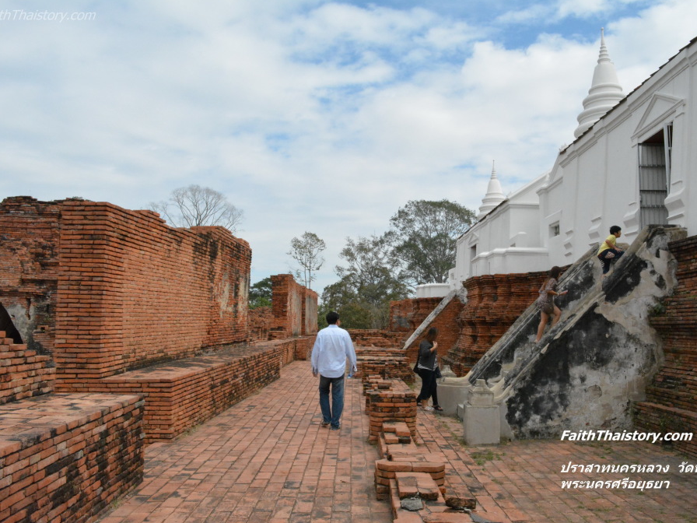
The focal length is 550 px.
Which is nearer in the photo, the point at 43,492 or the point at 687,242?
the point at 43,492

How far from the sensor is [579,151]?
10.4 m

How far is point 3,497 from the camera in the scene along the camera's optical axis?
9.49 ft

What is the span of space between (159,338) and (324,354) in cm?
230

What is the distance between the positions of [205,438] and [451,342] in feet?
34.9

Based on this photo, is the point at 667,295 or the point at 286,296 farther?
the point at 286,296

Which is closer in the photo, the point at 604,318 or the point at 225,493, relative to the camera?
the point at 225,493

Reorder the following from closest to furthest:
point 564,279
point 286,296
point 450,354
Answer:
point 564,279 < point 450,354 < point 286,296

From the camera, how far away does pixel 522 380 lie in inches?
259

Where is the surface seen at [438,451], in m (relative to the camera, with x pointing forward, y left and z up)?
(6.00, -0.99, -2.10)

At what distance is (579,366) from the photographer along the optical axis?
21.9 ft

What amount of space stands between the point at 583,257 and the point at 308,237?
26.5 m

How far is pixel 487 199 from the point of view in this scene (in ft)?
69.3

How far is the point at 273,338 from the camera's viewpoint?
1865cm

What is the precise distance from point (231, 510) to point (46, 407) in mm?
1505

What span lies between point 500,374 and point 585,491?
11.7 feet

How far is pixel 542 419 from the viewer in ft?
21.5

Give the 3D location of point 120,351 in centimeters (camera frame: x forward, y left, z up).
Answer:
(619, 253, -100)

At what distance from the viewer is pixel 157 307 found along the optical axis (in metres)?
7.29

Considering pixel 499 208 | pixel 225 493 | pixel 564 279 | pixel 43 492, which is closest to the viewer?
pixel 43 492

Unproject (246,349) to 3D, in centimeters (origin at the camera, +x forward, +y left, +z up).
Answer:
(1085, 201, -174)

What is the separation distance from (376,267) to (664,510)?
33.1 metres

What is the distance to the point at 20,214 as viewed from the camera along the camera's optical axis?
36.0 feet
